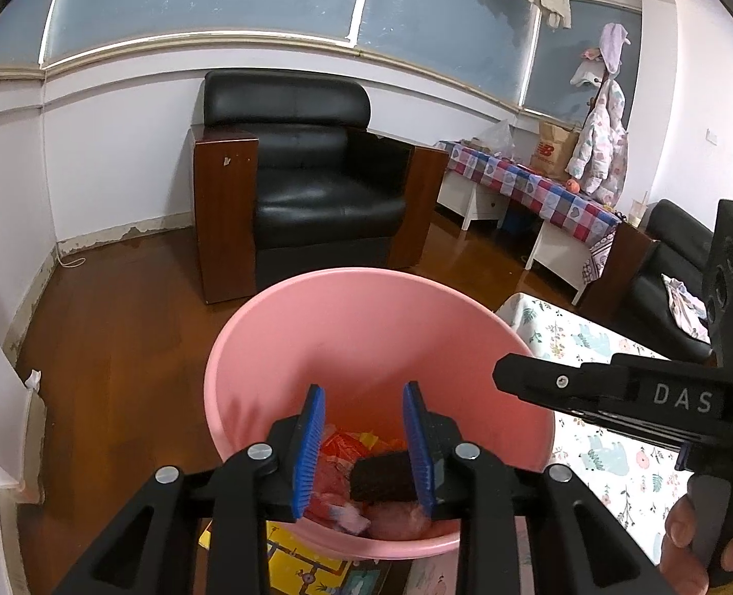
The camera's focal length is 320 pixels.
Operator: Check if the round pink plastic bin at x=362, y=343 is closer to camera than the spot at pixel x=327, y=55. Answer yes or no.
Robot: Yes.
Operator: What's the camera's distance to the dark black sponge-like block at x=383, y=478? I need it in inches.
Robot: Around 10 inches.
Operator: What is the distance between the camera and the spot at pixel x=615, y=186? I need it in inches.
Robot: Around 55 inches.
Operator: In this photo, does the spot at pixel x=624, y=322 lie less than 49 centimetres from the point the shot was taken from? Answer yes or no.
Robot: No.
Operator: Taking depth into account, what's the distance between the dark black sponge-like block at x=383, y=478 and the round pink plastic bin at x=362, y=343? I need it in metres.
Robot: Around 0.13 metres.
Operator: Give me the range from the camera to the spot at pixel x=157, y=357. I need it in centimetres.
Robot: Around 74 centimetres.
